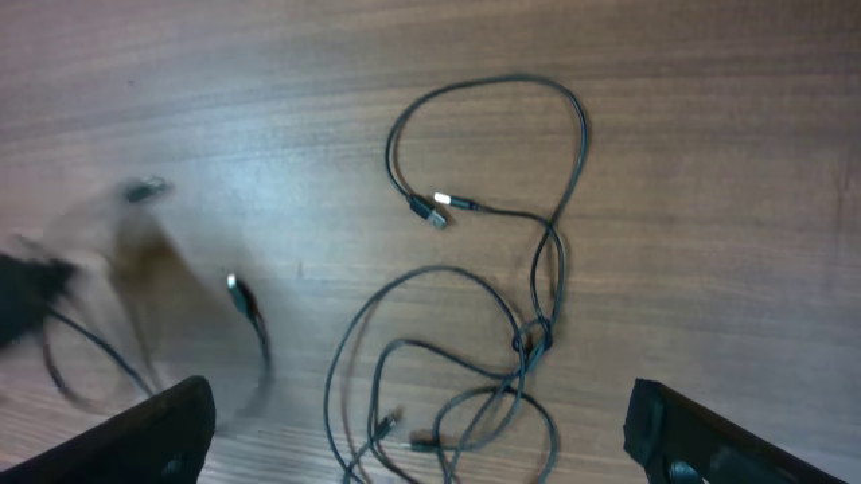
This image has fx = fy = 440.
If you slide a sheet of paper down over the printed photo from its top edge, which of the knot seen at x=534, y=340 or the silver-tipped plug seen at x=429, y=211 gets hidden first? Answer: The silver-tipped plug
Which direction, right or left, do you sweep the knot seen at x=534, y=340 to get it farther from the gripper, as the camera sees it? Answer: Right
